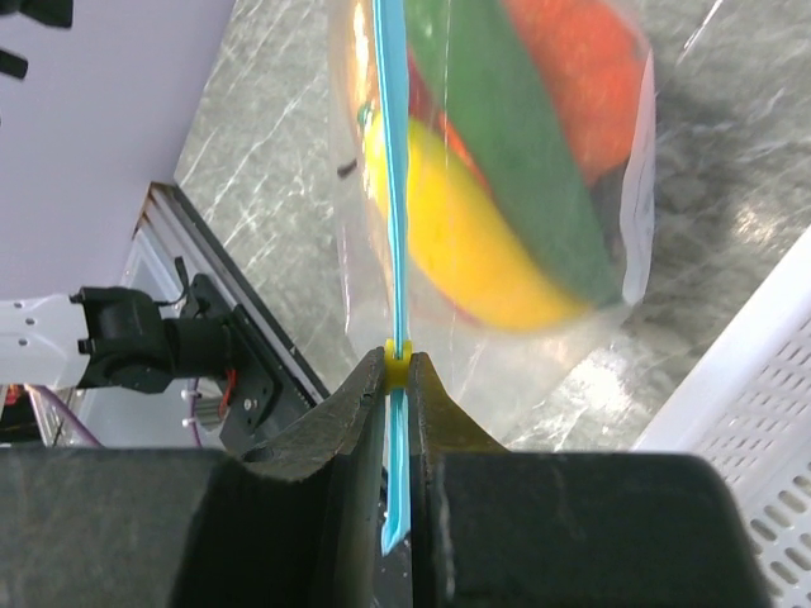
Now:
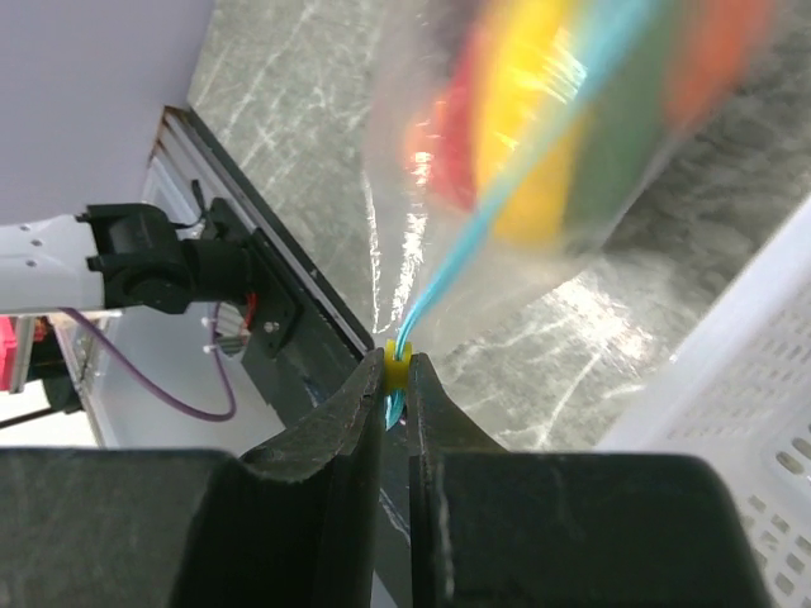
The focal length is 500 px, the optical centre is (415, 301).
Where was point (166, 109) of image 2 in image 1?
[152, 185]
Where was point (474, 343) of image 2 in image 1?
hidden
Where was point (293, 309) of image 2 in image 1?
[272, 387]
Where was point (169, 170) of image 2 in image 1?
[153, 244]
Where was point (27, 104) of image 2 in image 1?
[17, 184]
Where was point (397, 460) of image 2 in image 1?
on the gripper
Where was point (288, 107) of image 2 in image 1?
[270, 192]
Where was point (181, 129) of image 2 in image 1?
[167, 205]
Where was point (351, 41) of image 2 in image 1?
[329, 136]
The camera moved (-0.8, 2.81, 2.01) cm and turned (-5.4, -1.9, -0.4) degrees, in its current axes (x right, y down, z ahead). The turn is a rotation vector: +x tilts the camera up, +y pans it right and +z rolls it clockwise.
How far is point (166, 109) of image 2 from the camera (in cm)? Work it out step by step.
Same point in image 1: (152, 185)
Lens distortion: small
With the camera's turn undone = (152, 185) rotated by (5.4, 1.9, 0.4) degrees = (167, 135)
Parallax in y = 135 - 109 = 26 px
Pixels from centre = 135 - 301 = -166 px
Depth = (focal length * move down - pixels from centre * move ahead) / parallax = (500 * 2.81 - (-166) * 2.01) / 26 = (1405 - (-333.66)) / 26 = 1738.66 / 26 = 66.9 cm
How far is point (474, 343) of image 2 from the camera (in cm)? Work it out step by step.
Same point in image 1: hidden, so can't triangulate
Estimated depth: about 34.1 cm
